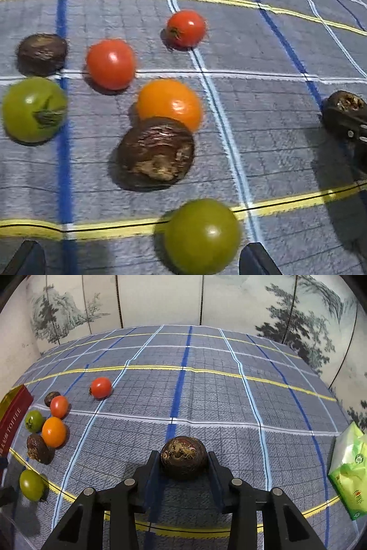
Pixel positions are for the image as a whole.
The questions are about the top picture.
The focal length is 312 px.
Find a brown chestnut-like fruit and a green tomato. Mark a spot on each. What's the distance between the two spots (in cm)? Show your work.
Brown chestnut-like fruit: at (155, 153), depth ≈ 14.6 cm
Green tomato: at (201, 238), depth ≈ 12.9 cm
Difference across the image ≈ 4.1 cm
Depth difference = 14.6 - 12.9 = 1.7 cm
Total distance = sqrt(difference across the image^2 + depth difference^2) = sqrt(4.1^2 + 1.7^2) = 4.4 cm
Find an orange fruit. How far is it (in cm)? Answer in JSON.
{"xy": [170, 103], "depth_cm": 16.5}
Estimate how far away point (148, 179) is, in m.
0.15
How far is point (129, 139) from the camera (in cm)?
14.8
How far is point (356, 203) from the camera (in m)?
0.19
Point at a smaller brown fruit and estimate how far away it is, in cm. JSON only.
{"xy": [41, 53], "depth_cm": 18.5}
